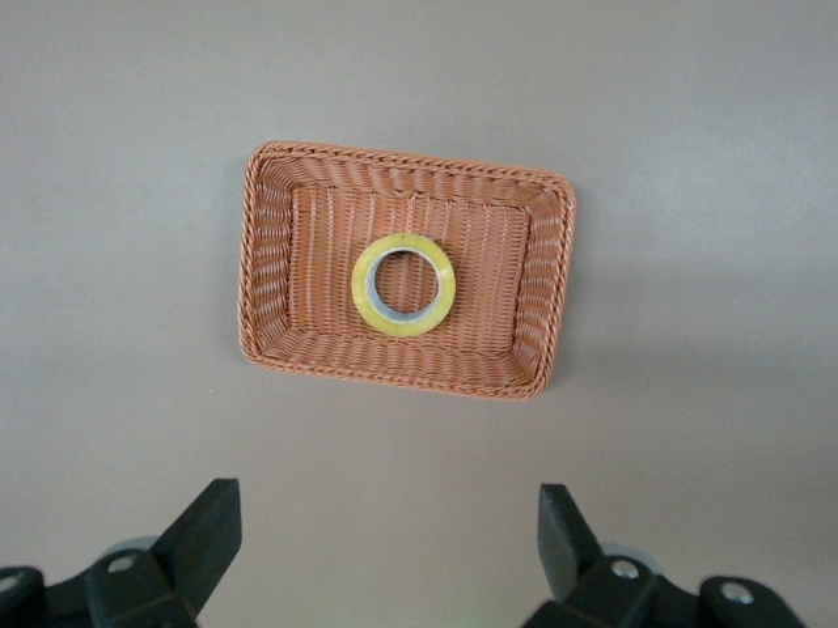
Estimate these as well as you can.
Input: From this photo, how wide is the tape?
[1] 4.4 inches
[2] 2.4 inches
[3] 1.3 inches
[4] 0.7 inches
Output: [1] 4.4 inches
